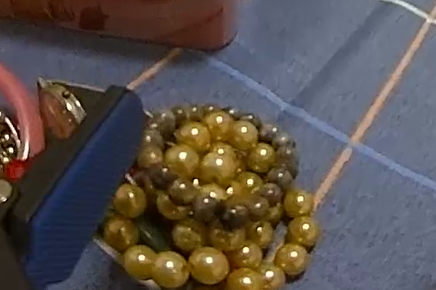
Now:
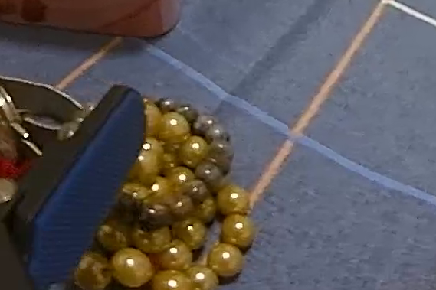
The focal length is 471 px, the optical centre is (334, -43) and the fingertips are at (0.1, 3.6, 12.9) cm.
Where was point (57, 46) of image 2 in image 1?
[116, 54]
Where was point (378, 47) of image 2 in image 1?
[425, 62]
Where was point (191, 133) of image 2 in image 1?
[259, 140]
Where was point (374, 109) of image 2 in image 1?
[424, 119]
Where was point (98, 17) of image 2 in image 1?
[158, 28]
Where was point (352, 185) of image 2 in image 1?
[406, 189]
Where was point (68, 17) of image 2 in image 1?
[128, 26]
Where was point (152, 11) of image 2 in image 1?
[214, 24]
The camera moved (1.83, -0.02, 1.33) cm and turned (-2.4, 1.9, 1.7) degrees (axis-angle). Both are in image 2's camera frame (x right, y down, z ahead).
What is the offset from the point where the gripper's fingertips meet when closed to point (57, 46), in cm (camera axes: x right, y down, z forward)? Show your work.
In image 1: (116, 54)
Lens distortion: too large to triangulate
Estimated depth ≈ 18.1 cm
Right of the camera ≈ -12.3 cm
Down from the camera ≈ 4.0 cm
Offset = (right, down, depth) − fingertips = (-12.3, 4.0, 18.1) − (0.1, 3.6, 12.9) = (-12.4, 0.4, 5.2) cm
Between the fingers? no
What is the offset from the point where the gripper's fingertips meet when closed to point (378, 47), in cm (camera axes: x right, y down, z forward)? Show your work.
In image 1: (425, 62)
Lens distortion: too large to triangulate
Estimated depth ≈ 21.1 cm
Right of the camera = (x − centre x) × depth / focal length = (378 − 334) × 21.1 / 471 = 2.0 cm
Down from the camera = (y − centre y) × depth / focal length = (47 − (-43)) × 21.1 / 471 = 4.0 cm
Offset = (right, down, depth) − fingertips = (2.0, 4.0, 21.1) − (0.1, 3.6, 12.9) = (1.9, 0.4, 8.2) cm
Between the fingers? no
